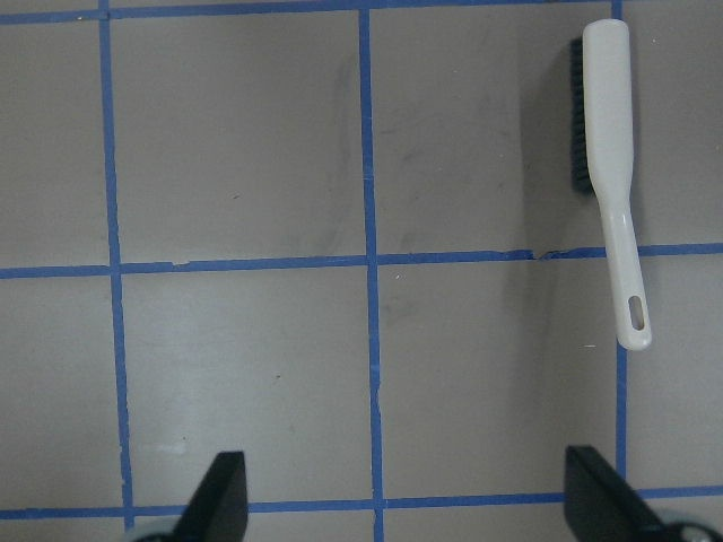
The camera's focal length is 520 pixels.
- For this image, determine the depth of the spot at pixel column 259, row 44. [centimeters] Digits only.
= 48.6
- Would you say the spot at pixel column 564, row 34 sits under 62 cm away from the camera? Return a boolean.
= True
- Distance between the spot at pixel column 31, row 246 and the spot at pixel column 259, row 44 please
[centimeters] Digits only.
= 29.0
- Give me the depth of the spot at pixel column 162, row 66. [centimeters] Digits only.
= 48.7
